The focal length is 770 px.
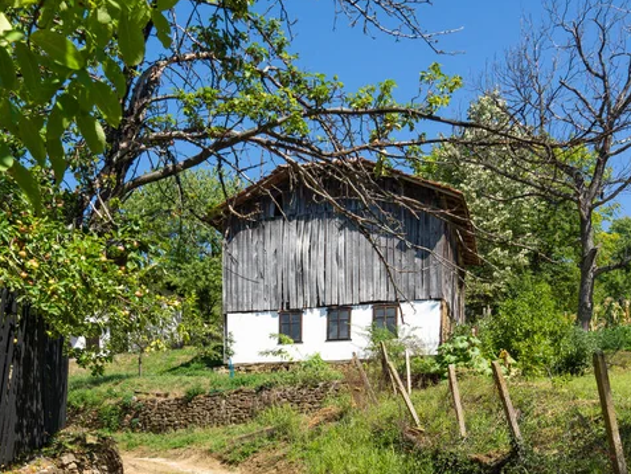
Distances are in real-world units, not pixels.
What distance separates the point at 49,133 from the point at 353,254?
81.7 ft

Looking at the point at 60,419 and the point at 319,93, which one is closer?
the point at 319,93

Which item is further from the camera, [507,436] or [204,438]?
[204,438]

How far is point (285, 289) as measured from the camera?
28.1 m

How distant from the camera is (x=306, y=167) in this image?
893cm

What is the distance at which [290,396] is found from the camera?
20.5m

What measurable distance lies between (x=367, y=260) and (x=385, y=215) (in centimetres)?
1989

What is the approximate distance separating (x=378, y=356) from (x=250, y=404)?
14.6 feet

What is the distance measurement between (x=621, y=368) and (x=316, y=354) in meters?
9.33

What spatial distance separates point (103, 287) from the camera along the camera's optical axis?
820 cm

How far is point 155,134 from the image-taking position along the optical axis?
31.0ft

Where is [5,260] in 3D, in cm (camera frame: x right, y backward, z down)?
(-309, -762, 23)

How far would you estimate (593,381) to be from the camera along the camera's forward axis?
15446mm

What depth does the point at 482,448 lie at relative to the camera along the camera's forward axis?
11.3 metres

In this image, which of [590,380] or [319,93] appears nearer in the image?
[319,93]

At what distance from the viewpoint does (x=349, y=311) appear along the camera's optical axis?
27.4m

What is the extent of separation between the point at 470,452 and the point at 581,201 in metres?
11.8

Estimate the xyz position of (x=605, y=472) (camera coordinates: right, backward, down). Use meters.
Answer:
(3.42, -9.11, 2.77)

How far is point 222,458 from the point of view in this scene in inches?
655

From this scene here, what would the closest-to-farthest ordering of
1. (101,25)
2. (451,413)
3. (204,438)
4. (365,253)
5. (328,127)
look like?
1. (101,25)
2. (328,127)
3. (451,413)
4. (204,438)
5. (365,253)

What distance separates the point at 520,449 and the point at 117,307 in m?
5.57

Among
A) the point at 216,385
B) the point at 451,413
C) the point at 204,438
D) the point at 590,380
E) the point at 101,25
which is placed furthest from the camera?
the point at 216,385

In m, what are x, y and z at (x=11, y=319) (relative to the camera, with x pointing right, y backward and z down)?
(-2.90, -7.27, 0.79)
